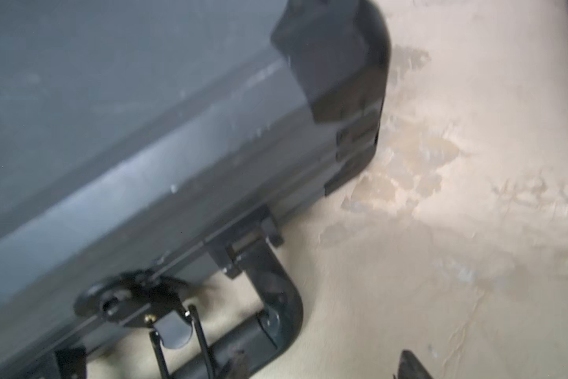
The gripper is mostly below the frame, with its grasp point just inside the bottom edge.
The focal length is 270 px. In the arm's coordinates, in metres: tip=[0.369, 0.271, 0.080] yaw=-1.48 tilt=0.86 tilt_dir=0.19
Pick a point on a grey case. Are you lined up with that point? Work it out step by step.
Grey case: pixel (114, 110)
Going straight down, the gripper lands at: (337, 359)
Offset right in the image ~ -0.076 m
Offset up in the image ~ 0.083 m
Image right, in the arm's axes = (cos(yaw), sin(yaw)) = (cos(-1.48), sin(-1.48)) = (0.091, -0.996)
Image up, in the arm's axes = (-sin(yaw), cos(yaw)) = (0.996, 0.091)
Move = offset right * image right + offset up * image up = -0.076 * (0.091, -0.996) + 0.083 * (0.996, 0.091) = (0.076, 0.083) m
New position = tip + move = (0.369, 0.271) + (0.076, 0.083) = (0.445, 0.354) m
Distance to move = sqrt(0.076**2 + 0.083**2) = 0.113 m
Lined up (within 0.02 m)? 0.113 >= 0.02, so no
